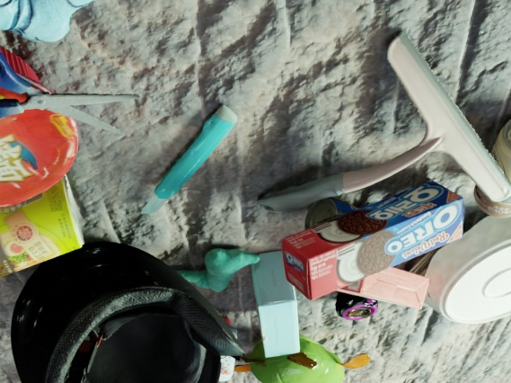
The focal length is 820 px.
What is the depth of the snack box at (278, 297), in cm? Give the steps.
Opposite edges: (267, 251), (286, 355)
True size ≈ 14.0 cm
Size in the image = sqrt((286 - 267)^2 + (355 - 251)^2) = 106 px
Distance = focal length * true size / size in the image = 820 * 14.0 / 106 = 108.3 cm
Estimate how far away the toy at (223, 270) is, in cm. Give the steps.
Opposite edges: (178, 272), (259, 258)
True size ≈ 10.3 cm
Size in the image = sqrt((259 - 178)^2 + (272 - 258)^2) = 82 px
Distance = focal length * true size / size in the image = 820 * 10.3 / 82 = 103.0 cm
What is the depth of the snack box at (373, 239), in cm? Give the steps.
Opposite edges: (285, 275), (462, 200)
True size ≈ 21.2 cm
Size in the image = sqrt((462 - 285)^2 + (275 - 200)^2) = 192 px
Distance = focal length * true size / size in the image = 820 * 21.2 / 192 = 90.5 cm
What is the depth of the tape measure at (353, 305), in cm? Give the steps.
Opposite edges: (335, 302), (376, 310)
True size ≈ 5.9 cm
Size in the image = sqrt((376 - 335)^2 + (310 - 302)^2) = 42 px
Distance = focal length * true size / size in the image = 820 * 5.9 / 42 = 115.2 cm
